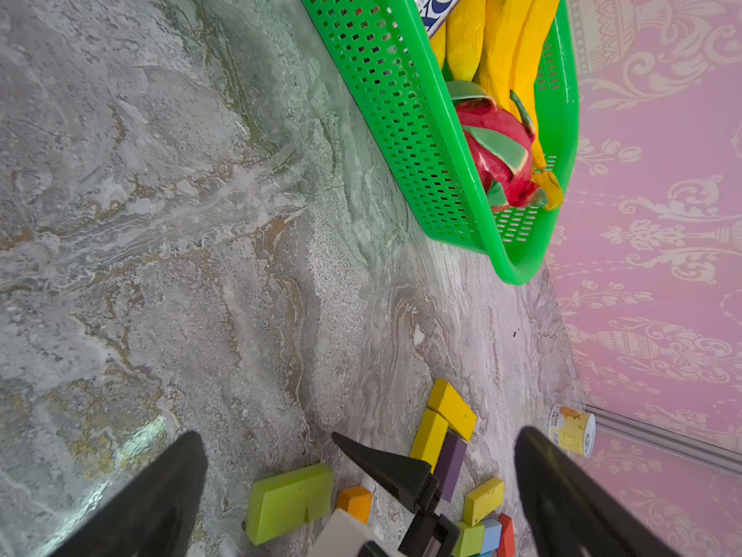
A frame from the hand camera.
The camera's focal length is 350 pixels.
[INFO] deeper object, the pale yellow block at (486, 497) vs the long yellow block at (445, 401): The pale yellow block
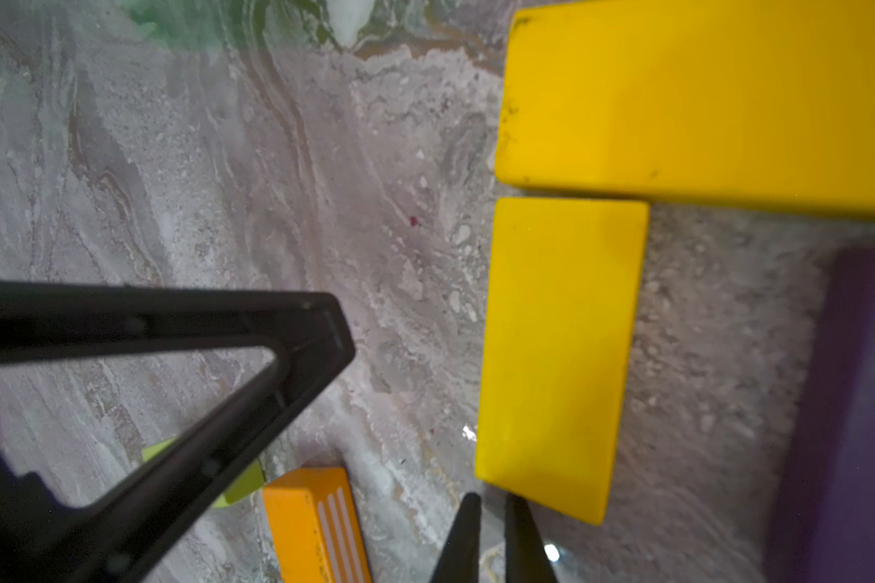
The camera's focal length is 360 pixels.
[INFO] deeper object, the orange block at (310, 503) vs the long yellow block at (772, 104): The orange block
